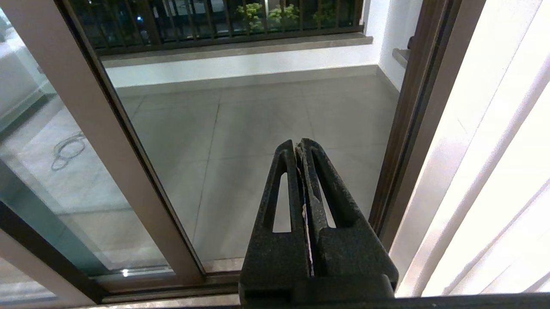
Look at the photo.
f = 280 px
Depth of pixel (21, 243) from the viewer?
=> 65.1 centimetres.
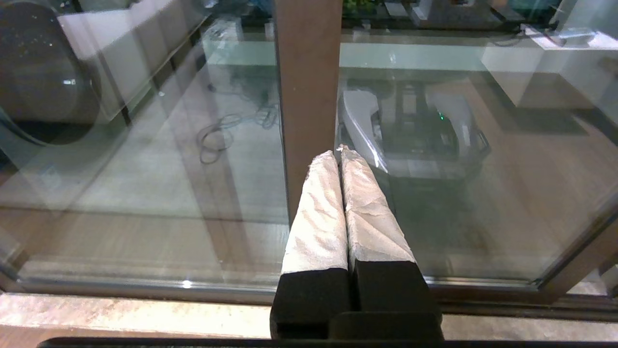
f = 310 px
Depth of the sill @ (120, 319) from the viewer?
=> 89.2 centimetres.
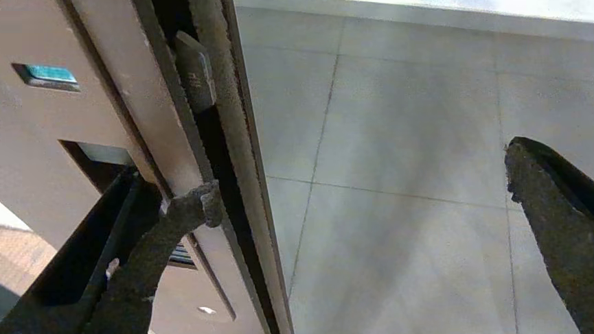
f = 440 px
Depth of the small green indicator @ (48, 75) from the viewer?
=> 18.4 centimetres.
